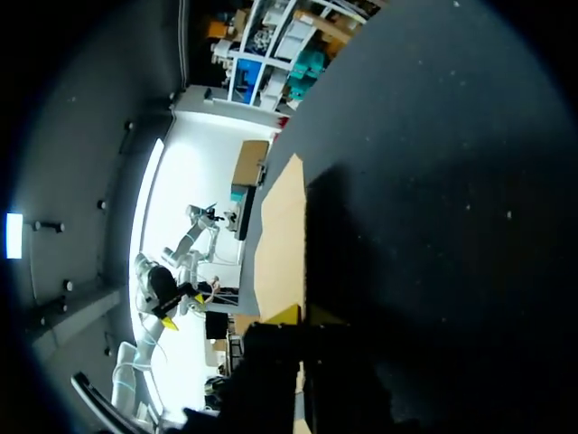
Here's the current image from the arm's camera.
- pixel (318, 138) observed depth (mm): 216
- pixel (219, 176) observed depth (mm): 2965
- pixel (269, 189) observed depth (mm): 465
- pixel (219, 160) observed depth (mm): 2962
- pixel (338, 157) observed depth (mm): 162
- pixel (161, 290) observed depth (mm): 350
